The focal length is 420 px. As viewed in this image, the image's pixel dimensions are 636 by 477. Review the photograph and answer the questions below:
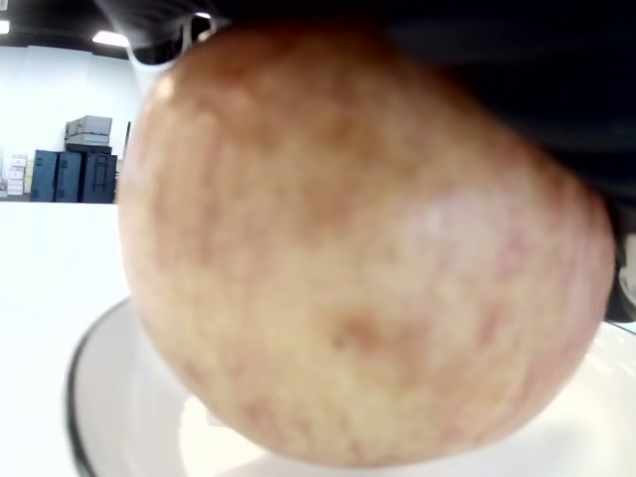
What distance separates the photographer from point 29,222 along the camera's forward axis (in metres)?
0.40

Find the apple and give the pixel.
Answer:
[348,258]

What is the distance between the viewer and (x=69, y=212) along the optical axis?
0.49 m

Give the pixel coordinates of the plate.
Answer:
[120, 398]
